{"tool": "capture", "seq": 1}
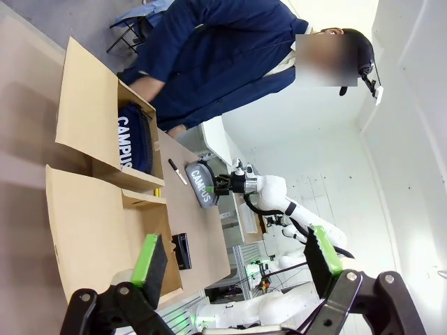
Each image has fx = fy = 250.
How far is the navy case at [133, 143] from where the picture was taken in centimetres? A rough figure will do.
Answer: Approx. 60 cm
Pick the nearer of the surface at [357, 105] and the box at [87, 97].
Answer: The box at [87, 97]
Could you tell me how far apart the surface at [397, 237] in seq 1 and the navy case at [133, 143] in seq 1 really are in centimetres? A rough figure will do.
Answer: Approx. 366 cm
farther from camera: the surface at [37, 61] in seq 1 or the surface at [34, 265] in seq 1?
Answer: The surface at [37, 61] in seq 1
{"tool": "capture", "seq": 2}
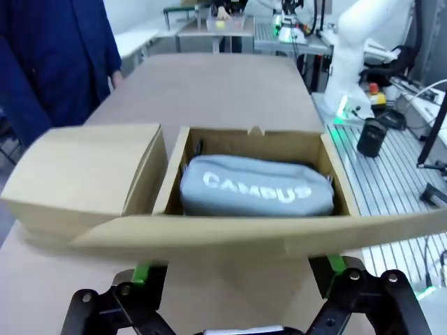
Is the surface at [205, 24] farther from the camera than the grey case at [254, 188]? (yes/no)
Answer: Yes
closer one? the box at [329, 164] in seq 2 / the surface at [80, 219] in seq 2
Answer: The surface at [80, 219] in seq 2
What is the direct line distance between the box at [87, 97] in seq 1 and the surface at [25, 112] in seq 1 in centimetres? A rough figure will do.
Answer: Approx. 13 cm
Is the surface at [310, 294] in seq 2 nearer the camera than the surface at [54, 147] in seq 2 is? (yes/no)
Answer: Yes
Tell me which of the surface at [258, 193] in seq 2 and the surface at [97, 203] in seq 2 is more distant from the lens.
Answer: The surface at [258, 193] in seq 2
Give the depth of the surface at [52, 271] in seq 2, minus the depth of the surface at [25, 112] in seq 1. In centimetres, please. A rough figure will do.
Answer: -6 cm
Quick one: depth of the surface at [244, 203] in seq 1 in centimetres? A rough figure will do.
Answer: Approx. 231 cm
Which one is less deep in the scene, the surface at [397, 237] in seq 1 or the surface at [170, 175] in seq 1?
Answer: The surface at [170, 175] in seq 1
